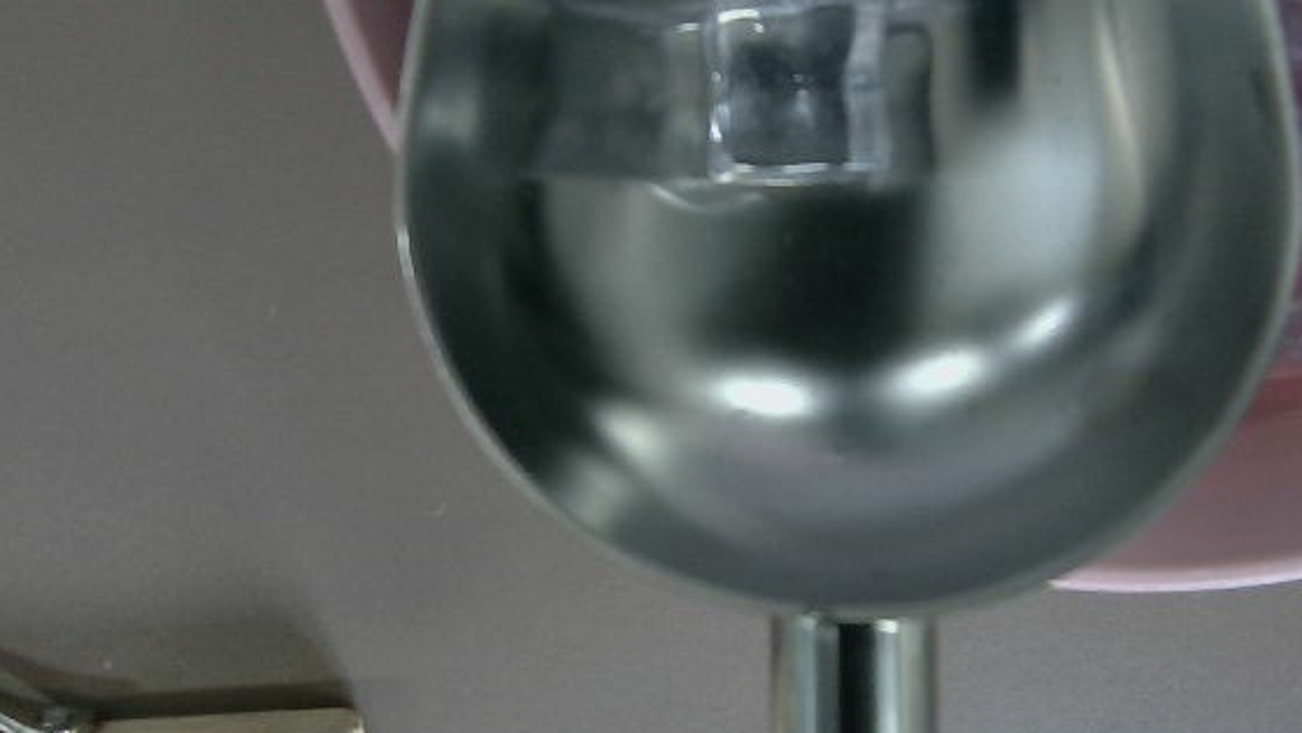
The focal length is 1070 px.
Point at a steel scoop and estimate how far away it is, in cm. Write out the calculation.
Position in the image: (861, 366)
Opposite edges: (456, 390), (1249, 390)
Size in the image = 1249 − 456 = 793 px
Actual size ≈ 9.1 cm
Depth = focal length × actual size ÷ size in the image = 1070 × 9.1 ÷ 793 = 12.3 cm
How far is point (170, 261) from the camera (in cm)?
22.9
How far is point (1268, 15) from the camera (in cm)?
12.0
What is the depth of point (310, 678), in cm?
25.0
